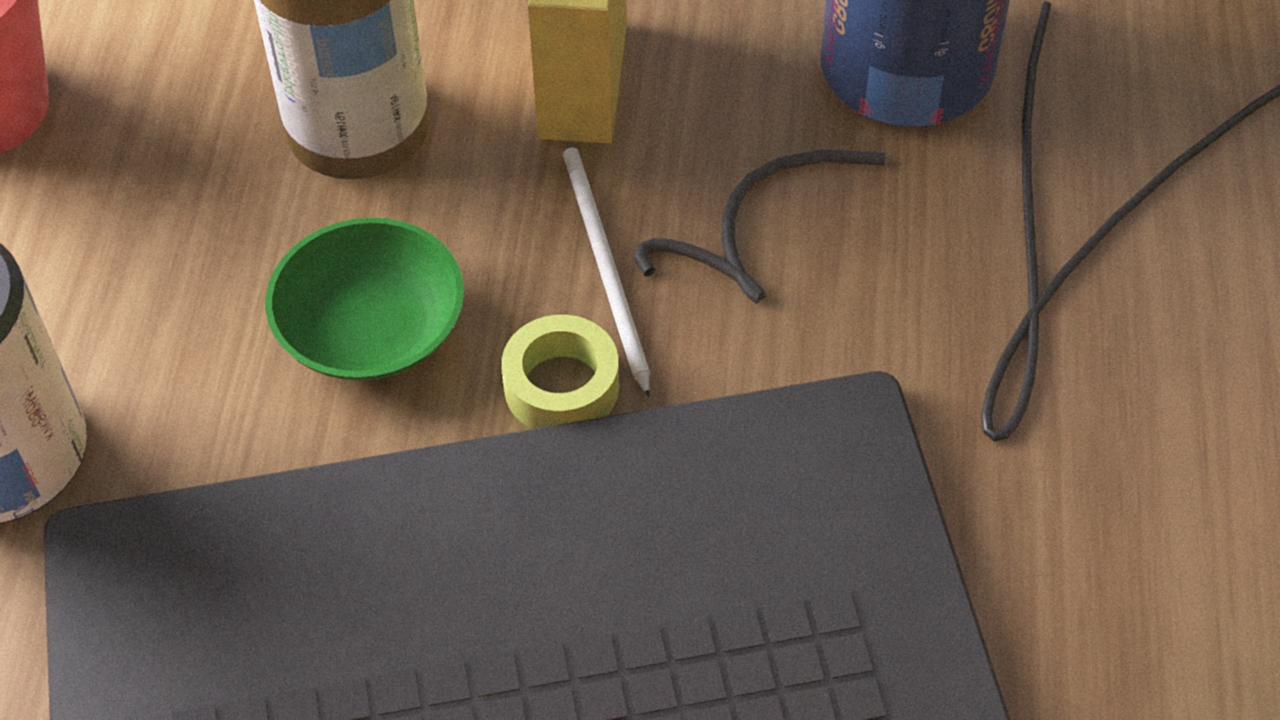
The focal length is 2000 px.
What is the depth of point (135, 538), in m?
0.799
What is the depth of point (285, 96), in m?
0.889
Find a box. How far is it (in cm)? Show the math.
Pixel: (577, 67)
Opposite edges: (533, 72), (620, 72)
Size in pixels = 620 - 533 = 87 px
Real size ≈ 4.0 cm
Depth = focal length * real size / size in pixels = 2000 * 4.0 / 87 = 92.0 cm
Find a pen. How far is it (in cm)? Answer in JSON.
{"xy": [607, 269], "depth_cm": 88.0}
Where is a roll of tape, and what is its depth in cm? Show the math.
Pixel: (560, 343)
Opposite edges: (503, 378), (617, 359)
Size in pixels = sqrt((617 - 503)^2 + (378 - 359)^2) = 116 px
Real size ≈ 4.8 cm
Depth = focal length * real size / size in pixels = 2000 * 4.8 / 116 = 82.8 cm
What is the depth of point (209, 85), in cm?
95.3
